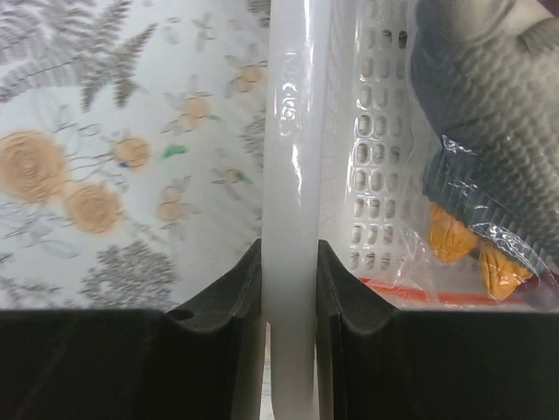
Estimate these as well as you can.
Operator: Image-space vertical direction needed to move the grey fish seen at <496, 117> onto the red-orange zip strip seen at <432, 297>: up or down?
Robot: down
Operator: To line up with the red-orange zip strip seen at <432, 297>, should the gripper sidestep left or right?
Robot: right
Operator: Which horizontal direction in the frame should the gripper slide to line up with the grey fish seen at <496, 117>?
Robot: right
Operator: Relative to where the grey fish seen at <496, 117> is, is the red-orange zip strip seen at <432, 297> closer to the lens or farther from it?
Robot: farther
